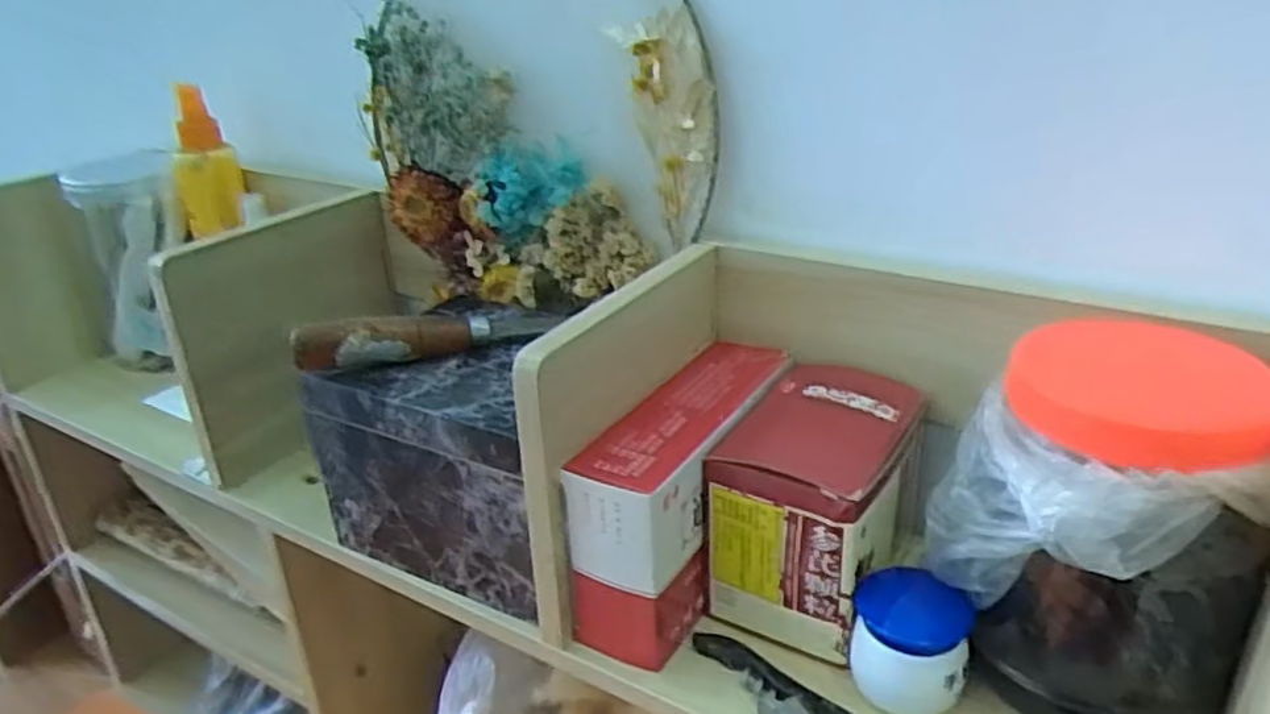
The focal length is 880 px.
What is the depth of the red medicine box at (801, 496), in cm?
41.4
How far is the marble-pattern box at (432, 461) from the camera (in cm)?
47.3
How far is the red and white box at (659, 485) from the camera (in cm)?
43.3
